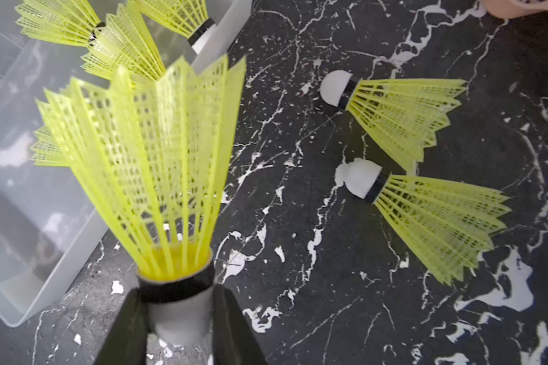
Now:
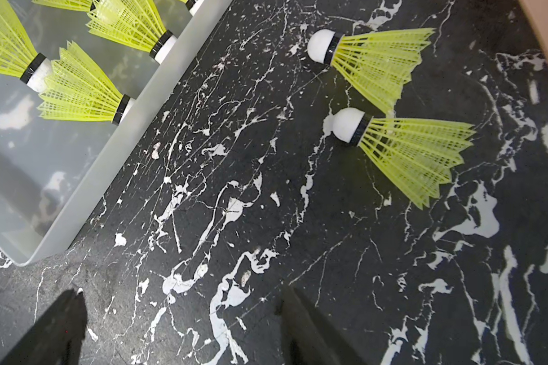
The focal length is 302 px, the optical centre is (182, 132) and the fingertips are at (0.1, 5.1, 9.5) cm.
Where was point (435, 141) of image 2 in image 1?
[461, 216]
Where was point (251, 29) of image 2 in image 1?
[259, 64]
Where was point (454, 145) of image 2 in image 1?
[482, 223]
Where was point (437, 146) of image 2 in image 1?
[463, 223]
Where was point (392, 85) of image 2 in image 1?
[413, 146]
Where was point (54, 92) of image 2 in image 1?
[45, 144]
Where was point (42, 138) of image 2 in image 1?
[41, 176]
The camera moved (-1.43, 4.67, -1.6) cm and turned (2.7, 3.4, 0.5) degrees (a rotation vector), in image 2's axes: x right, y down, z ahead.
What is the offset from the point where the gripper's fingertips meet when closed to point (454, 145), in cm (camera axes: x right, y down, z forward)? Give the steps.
In image 1: (482, 223)
Lens distortion: small
Without the rotation = (482, 223) rotated by (-2.7, -3.4, -0.5) degrees = (453, 231)
Parallax in y = 231 - 145 = 86 px
Pixels from centre = 231 - 132 = 99 px
Depth = (focal length * move down - pixels from centre * move ahead) / parallax = (302 * 4.67 - 99 * (-1.6)) / 86 = (1410.34 - (-158.4)) / 86 = 1568.74 / 86 = 18.2 cm
Right of the camera = (x - centre x) * depth / focal length = (454 - 182) * 18.2 / 302 = 16.4 cm
Down from the camera = (y - centre y) * depth / focal length = (145 - 132) * 18.2 / 302 = 0.8 cm
Offset = (right, down, depth) - fingertips = (16.4, 0.8, 18.2) - (0.1, 5.1, 9.5) = (16.3, -4.3, 8.7) cm
Is that point where the fingertips would close? no
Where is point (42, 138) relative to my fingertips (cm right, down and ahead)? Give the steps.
In image 1: (41, 176)
Lens distortion: small
Without the rotation = (41, 176) rotated by (-2.7, -3.4, -0.5) degrees = (18, 194)
Parallax in y = 194 - 138 = 56 px
Pixels from centre = 194 - 132 = 62 px
Depth = (focal length * move down - pixels from centre * move ahead) / parallax = (302 * 4.67 - 62 * (-1.6)) / 56 = (1410.34 - (-99.2)) / 56 = 1509.54 / 56 = 27.0 cm
Right of the camera: about -12.4 cm
Down from the camera: about 0.4 cm
Offset = (right, down, depth) - fingertips = (-12.4, 0.4, 27.0) - (0.1, 5.1, 9.5) = (-12.5, -4.7, 17.5) cm
Is that point where the fingertips would close? no
